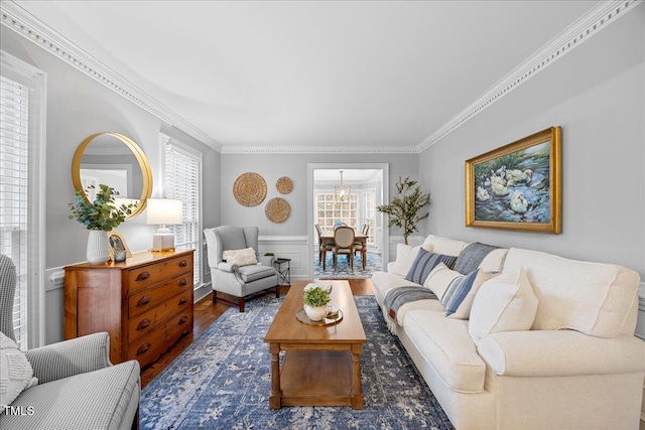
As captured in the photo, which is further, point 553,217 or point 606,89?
point 553,217

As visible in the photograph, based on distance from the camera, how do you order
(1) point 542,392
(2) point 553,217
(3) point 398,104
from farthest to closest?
(3) point 398,104 → (2) point 553,217 → (1) point 542,392

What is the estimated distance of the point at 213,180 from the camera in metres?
4.61

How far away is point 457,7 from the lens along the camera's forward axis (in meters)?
1.60

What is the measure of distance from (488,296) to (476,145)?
2139 millimetres

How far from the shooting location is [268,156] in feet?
16.1

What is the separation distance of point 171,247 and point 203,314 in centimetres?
115

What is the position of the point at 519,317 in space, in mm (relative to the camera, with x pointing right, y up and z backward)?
(1158, -604, -1535)

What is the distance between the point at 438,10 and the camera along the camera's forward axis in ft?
5.32

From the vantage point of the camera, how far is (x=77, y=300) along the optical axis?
197 centimetres

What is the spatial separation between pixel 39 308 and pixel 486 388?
115 inches

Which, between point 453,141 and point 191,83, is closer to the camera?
point 191,83

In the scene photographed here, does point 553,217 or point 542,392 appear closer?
point 542,392

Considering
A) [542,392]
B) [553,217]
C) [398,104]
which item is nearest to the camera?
[542,392]

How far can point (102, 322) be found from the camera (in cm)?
197

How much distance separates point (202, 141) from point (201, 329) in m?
2.82

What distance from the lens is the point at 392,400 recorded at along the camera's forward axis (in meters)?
1.84

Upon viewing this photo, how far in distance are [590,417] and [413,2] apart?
2.54m

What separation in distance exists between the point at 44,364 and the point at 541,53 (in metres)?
3.76

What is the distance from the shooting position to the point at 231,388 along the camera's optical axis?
1978 millimetres

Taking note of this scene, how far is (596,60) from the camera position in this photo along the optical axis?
69.0 inches

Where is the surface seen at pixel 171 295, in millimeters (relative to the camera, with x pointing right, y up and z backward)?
(-1483, -794, -2572)

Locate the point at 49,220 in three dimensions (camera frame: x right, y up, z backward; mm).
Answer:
(-1973, -36, -1891)
